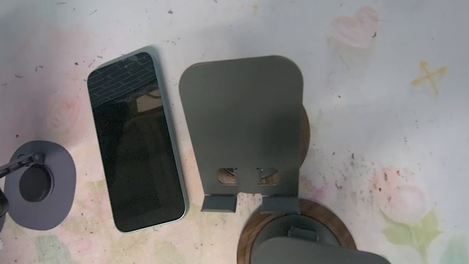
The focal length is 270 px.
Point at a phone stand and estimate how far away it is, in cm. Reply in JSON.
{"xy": [242, 96], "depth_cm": 15.0}
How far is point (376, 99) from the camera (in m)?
0.219
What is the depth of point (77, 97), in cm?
27.2
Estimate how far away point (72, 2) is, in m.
0.282
